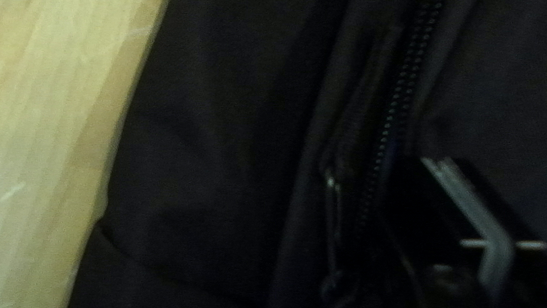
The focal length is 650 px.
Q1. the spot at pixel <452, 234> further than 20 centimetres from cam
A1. no

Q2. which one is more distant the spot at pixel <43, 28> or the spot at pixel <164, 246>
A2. The spot at pixel <164, 246> sits farther back.

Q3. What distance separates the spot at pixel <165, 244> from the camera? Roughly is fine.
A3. It's about 18 centimetres away.

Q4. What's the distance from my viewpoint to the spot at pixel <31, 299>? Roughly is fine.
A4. Its depth is about 19 centimetres.

